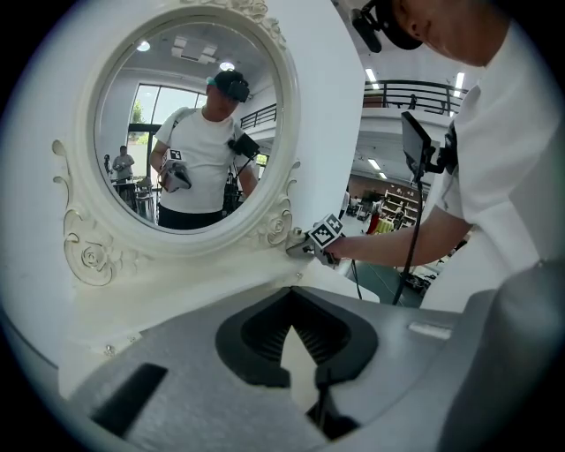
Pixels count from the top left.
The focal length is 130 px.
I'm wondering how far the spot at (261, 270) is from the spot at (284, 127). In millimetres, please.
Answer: 443
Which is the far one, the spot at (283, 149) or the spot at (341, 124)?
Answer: spot at (341, 124)
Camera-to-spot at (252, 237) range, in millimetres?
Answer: 422
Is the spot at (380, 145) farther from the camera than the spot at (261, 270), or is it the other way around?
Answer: spot at (380, 145)
